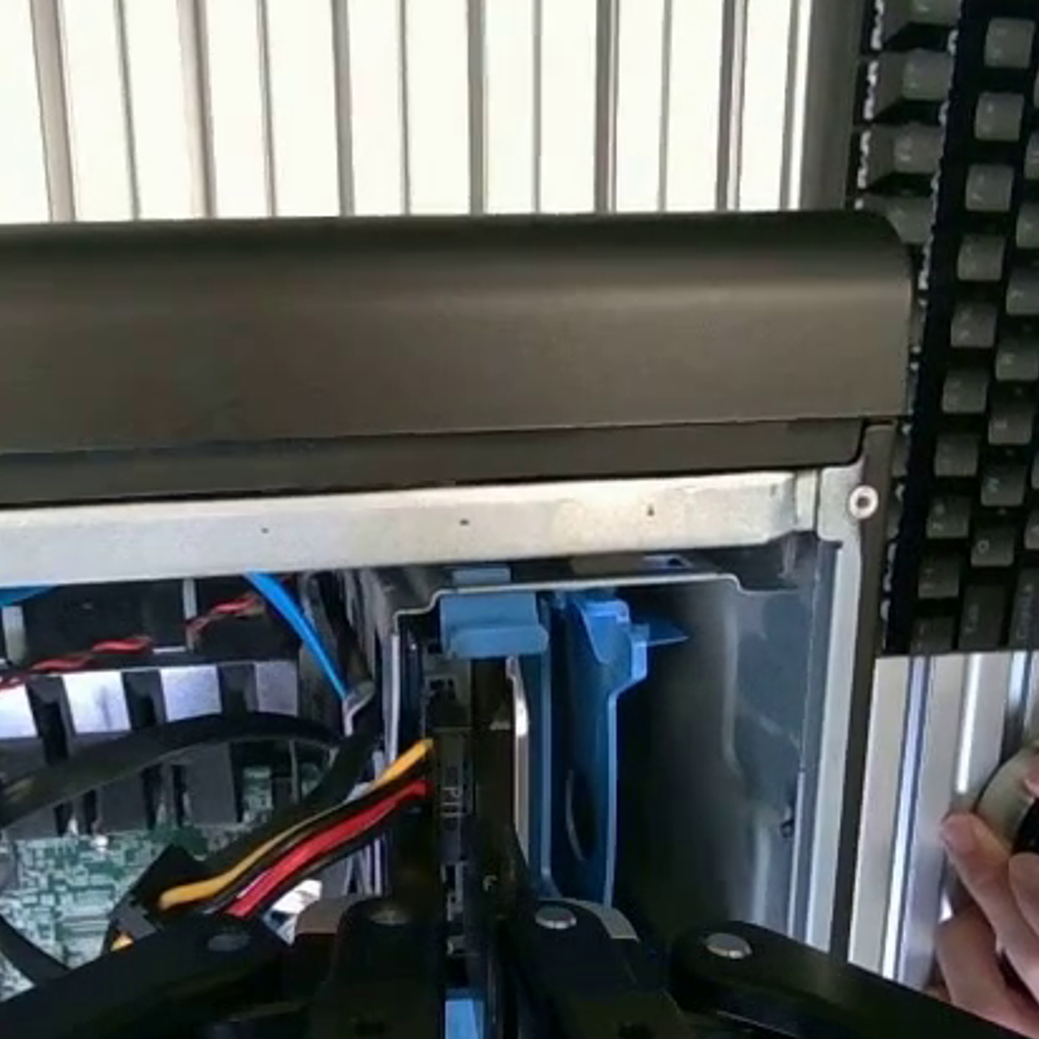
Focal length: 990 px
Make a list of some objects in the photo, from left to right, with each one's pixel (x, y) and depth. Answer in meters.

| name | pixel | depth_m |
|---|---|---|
| blue plastic drive bracket | [484, 625] | 0.157 |
| blue plastic drive bracket | [600, 652] | 0.186 |

